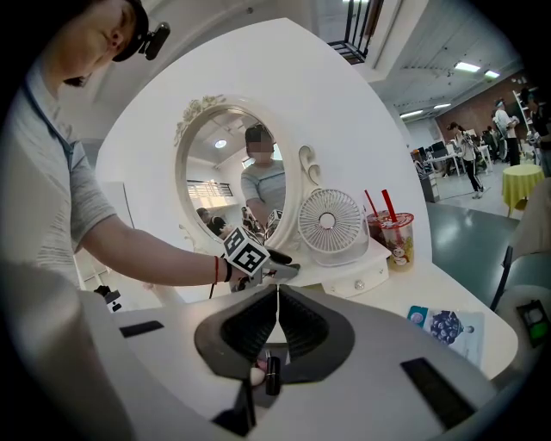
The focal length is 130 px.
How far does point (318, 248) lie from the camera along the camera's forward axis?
0.30 metres

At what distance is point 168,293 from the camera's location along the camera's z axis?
0.973 ft

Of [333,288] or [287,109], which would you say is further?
[287,109]

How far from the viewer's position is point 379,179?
0.34m

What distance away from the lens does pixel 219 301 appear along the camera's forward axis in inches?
2.57

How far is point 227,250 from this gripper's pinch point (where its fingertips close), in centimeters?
18.3

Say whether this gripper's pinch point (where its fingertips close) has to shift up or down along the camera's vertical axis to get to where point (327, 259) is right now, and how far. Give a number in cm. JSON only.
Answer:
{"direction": "down", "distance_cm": 4.8}

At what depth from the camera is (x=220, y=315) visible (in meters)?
0.05

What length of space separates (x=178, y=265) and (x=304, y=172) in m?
0.39

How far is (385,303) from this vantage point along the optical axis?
0.673 feet

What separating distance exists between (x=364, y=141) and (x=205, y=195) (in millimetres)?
639

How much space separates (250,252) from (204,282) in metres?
0.12

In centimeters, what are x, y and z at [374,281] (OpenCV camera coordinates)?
(23.9, 14.8, 25.8)

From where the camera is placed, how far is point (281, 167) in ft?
1.31

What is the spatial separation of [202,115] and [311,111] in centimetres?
42.8

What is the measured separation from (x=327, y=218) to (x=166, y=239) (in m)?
0.81

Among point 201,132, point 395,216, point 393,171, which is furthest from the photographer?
point 201,132

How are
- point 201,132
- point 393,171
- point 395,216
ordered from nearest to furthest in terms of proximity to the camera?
point 395,216 → point 393,171 → point 201,132

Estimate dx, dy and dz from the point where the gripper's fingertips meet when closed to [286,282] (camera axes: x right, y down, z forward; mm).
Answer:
(31, 117, 233)

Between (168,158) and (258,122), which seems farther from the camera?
(168,158)

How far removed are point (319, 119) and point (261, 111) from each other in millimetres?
190

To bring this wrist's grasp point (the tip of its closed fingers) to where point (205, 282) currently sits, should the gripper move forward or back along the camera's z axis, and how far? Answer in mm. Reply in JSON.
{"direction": "forward", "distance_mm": 138}

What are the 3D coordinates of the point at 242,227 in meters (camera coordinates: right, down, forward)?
(-0.079, 0.016, 0.287)

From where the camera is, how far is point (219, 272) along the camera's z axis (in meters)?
0.26

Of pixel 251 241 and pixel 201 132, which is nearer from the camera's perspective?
pixel 251 241

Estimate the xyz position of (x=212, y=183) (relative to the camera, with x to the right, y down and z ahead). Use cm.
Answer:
(-27.5, -15.9, 50.4)

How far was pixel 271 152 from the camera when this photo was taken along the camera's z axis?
1.303 ft
